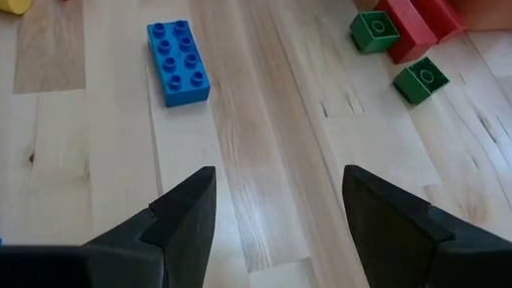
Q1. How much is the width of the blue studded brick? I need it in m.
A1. 0.033

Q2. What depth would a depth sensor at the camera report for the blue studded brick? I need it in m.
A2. 0.236

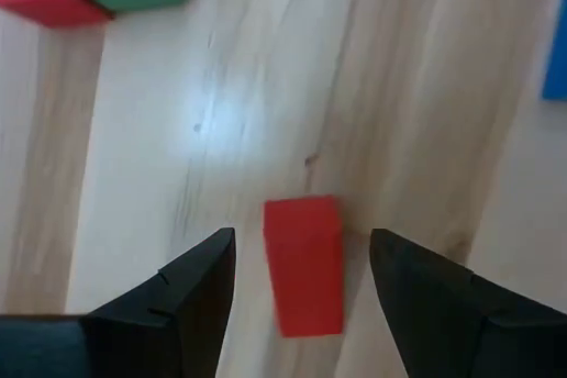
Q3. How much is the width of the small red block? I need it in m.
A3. 0.028

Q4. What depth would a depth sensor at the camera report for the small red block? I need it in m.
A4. 0.141

